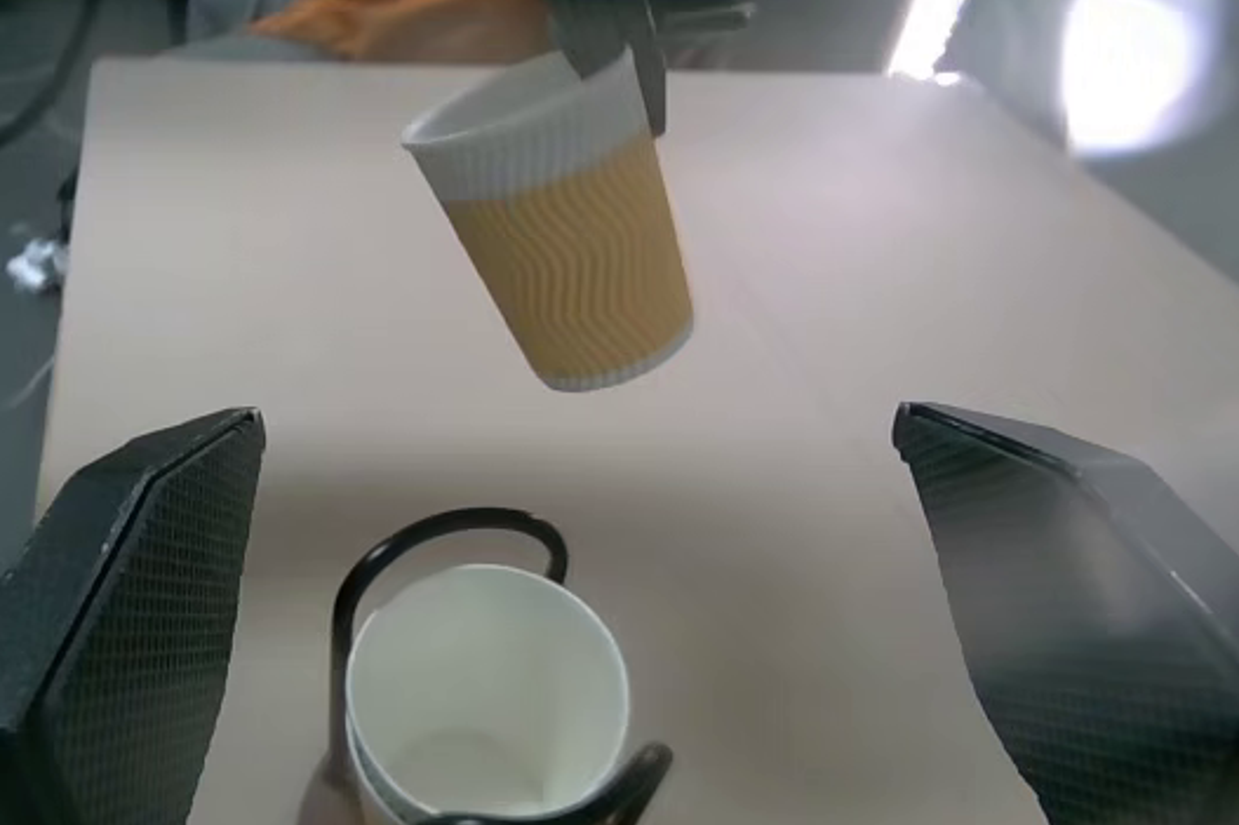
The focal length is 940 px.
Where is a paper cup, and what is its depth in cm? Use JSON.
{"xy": [539, 163], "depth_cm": 22.5}
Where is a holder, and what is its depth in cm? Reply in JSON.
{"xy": [607, 814], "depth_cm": 20.6}
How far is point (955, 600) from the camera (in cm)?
9.0
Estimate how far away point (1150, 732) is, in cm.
6.5
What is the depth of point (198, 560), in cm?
8.2
